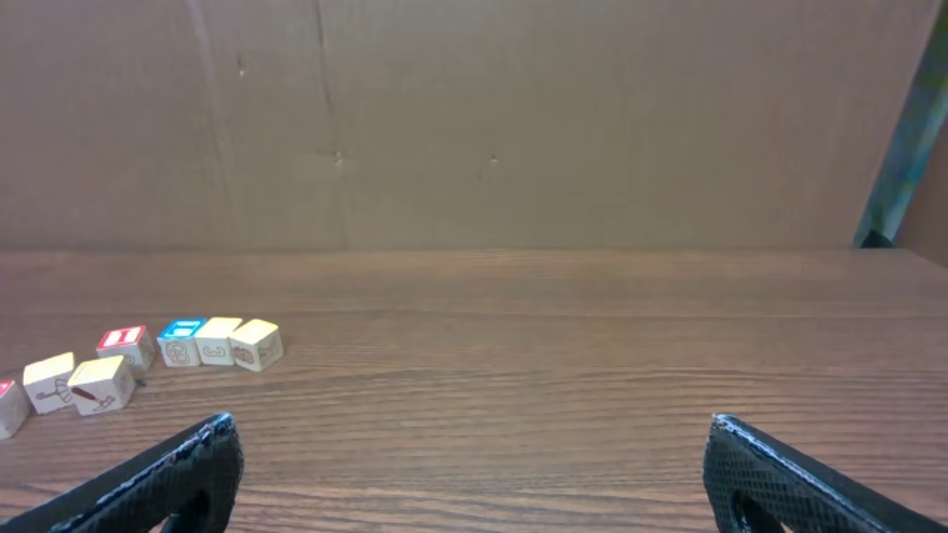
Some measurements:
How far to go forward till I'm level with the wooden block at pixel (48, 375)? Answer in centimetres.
21.7
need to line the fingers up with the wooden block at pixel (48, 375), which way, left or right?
left
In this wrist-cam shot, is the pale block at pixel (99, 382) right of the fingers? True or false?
false
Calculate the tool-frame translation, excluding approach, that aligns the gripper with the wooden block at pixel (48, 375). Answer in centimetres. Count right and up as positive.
[-31.9, -15.3]
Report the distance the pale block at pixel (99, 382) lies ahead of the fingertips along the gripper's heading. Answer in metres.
0.213
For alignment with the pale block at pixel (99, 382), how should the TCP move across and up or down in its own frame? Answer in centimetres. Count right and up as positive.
[-27.7, -15.7]
